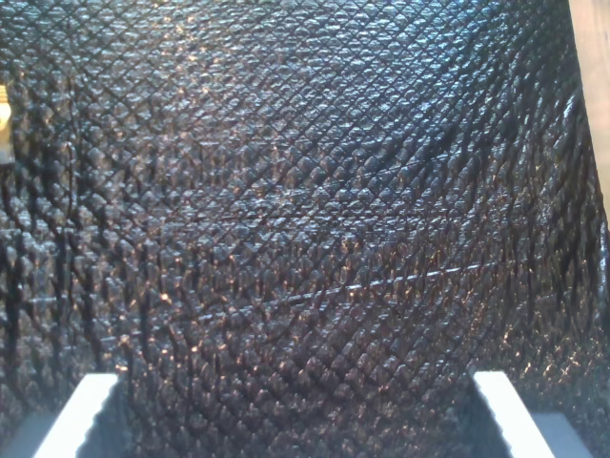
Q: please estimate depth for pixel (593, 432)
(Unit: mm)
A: Approx. 295 millimetres
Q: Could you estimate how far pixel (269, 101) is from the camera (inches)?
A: Approx. 12 inches
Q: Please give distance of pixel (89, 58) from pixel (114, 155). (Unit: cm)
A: Approx. 6 centimetres
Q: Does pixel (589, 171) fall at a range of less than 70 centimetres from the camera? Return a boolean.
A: True
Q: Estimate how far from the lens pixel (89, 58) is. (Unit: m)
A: Approx. 0.30 metres
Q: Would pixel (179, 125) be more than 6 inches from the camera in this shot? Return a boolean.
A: True
